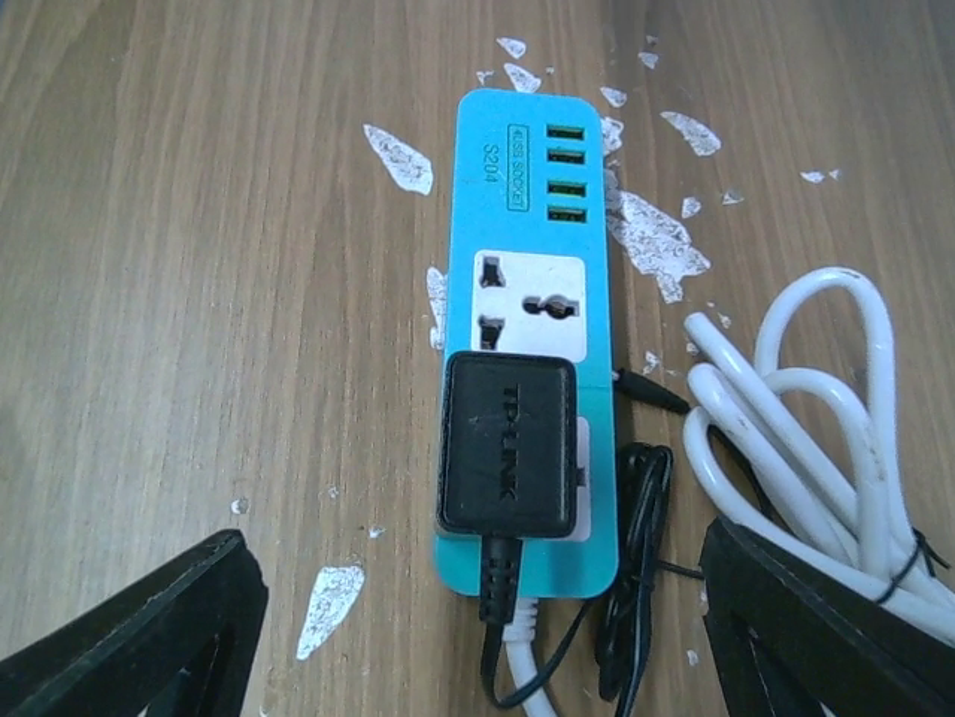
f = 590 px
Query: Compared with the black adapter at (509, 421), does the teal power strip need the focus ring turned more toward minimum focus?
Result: No
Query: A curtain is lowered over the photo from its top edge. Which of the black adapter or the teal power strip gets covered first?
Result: The teal power strip
